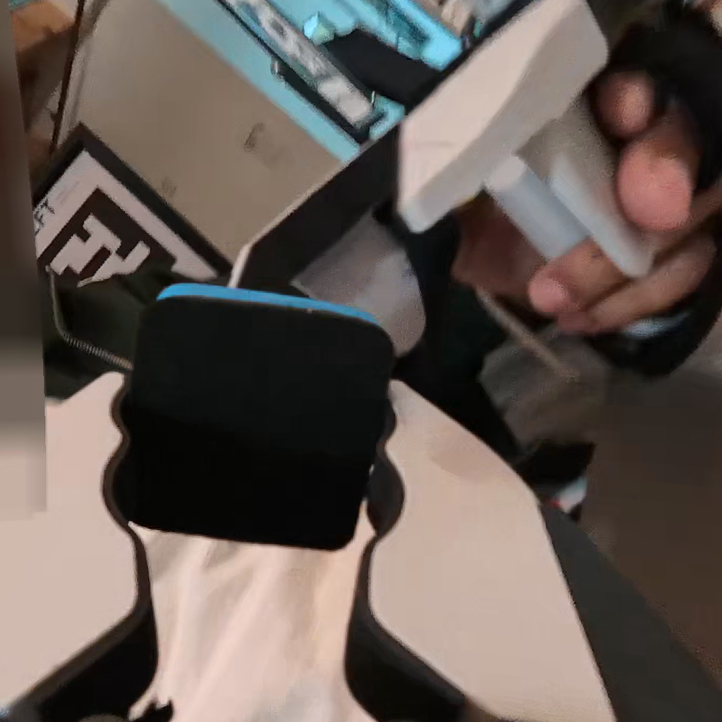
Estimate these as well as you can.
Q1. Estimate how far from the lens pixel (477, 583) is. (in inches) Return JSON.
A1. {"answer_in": 3.2}

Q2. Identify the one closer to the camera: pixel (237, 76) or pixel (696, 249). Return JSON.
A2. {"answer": "pixel (696, 249)"}

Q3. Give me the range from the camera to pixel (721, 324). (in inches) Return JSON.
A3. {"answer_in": 10.6}

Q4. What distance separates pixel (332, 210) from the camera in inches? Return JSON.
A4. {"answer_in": 6.8}

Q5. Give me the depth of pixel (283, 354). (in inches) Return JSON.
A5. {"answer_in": 4.4}

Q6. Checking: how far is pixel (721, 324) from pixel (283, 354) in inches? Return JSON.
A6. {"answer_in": 8.7}

